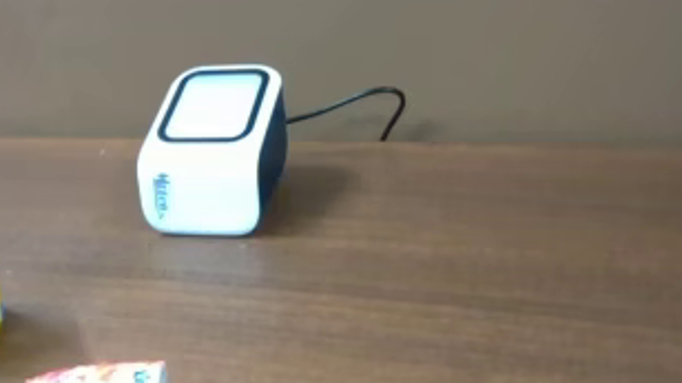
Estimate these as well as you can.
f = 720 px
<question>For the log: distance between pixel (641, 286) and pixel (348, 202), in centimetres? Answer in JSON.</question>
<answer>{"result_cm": 21.5}</answer>
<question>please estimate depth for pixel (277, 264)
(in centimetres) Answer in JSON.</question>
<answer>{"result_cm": 47.4}</answer>
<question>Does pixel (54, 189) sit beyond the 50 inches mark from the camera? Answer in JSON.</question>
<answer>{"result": false}</answer>
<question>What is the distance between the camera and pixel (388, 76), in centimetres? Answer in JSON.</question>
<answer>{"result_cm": 62.8}</answer>
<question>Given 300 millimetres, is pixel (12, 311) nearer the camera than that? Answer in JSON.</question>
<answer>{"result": false}</answer>
